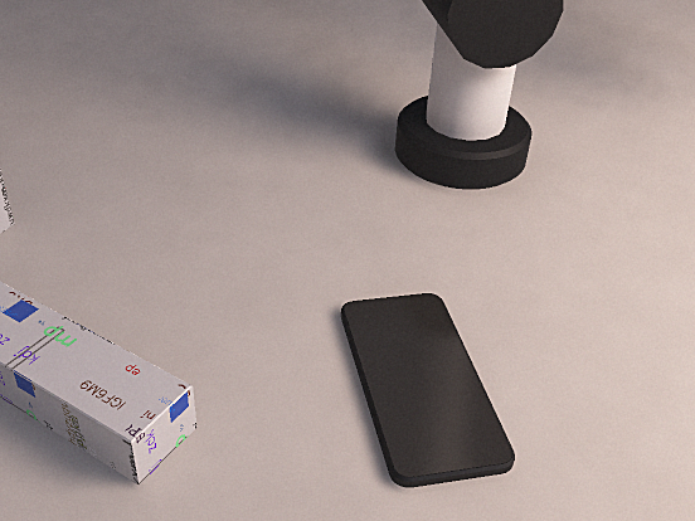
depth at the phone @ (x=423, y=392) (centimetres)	47
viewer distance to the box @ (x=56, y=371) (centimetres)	43
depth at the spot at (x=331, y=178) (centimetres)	66
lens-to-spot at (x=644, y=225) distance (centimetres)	63
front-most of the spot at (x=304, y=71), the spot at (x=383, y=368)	spot at (x=383, y=368)
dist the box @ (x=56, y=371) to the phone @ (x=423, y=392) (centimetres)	21
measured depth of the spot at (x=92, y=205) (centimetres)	61
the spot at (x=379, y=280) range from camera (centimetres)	56
